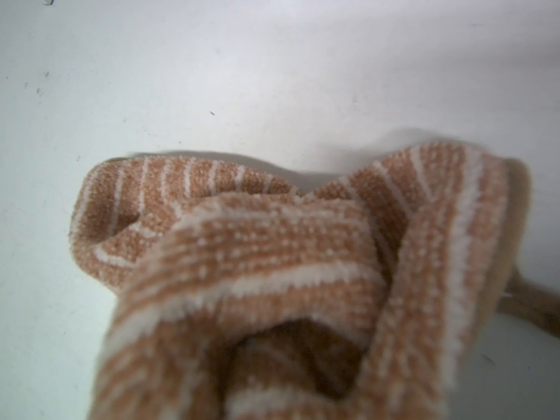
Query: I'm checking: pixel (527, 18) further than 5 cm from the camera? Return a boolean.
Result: True
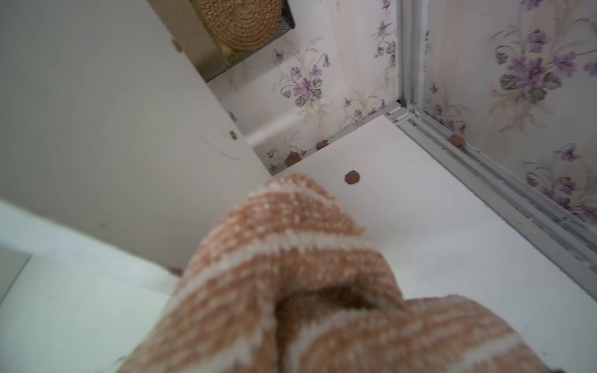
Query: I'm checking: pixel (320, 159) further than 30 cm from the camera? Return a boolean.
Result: True
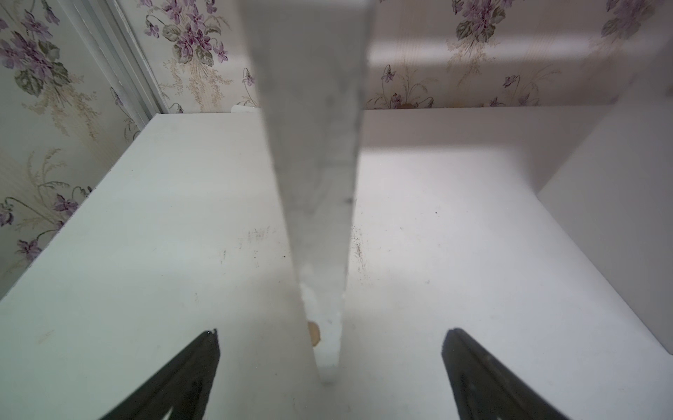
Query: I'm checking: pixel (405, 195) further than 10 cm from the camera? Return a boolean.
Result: True
